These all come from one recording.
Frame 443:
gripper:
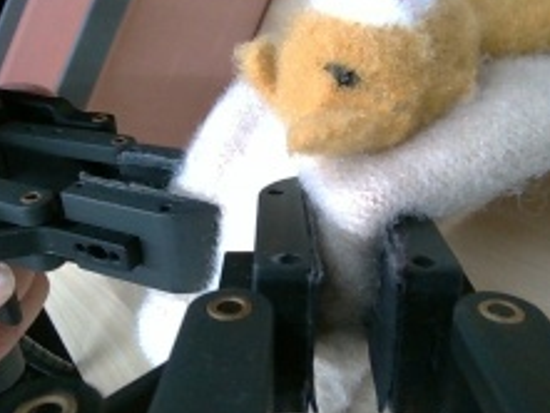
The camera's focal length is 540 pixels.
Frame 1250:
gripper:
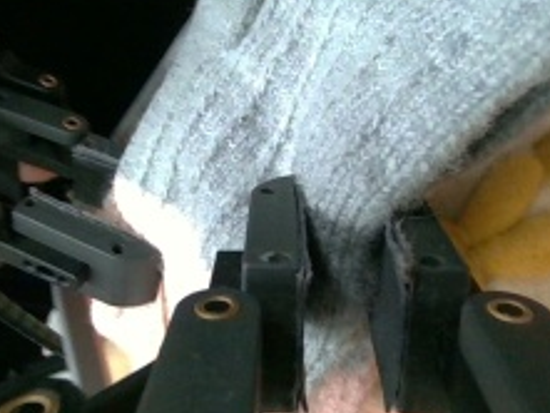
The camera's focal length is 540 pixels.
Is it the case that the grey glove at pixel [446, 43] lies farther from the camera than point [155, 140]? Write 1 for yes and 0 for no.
0
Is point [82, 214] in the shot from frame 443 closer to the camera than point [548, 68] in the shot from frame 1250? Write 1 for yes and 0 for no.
0
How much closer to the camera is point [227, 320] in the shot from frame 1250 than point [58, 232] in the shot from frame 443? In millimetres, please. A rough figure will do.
67
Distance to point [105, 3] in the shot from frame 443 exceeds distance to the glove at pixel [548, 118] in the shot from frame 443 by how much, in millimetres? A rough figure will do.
141
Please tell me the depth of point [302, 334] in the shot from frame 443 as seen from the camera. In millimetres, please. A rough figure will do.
75
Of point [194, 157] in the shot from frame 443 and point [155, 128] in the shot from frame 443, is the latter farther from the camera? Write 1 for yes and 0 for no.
1
